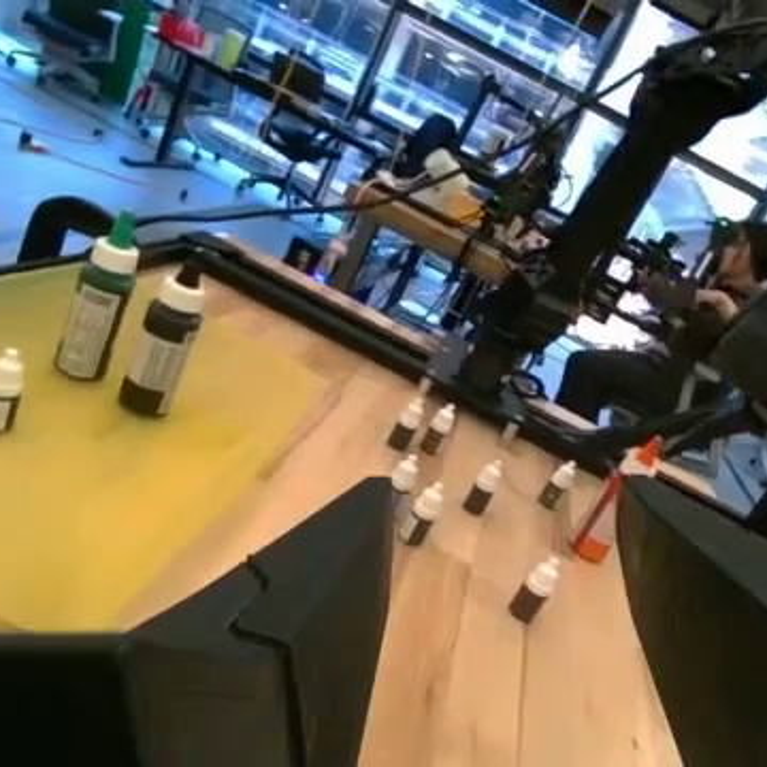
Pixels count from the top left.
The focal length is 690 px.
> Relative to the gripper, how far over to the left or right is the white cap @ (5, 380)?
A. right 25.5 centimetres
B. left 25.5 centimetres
B. left 25.5 centimetres
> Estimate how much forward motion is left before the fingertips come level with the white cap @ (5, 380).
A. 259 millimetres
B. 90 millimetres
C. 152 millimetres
A. 259 millimetres
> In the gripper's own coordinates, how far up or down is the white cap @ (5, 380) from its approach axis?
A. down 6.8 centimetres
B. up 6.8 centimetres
A. down 6.8 centimetres
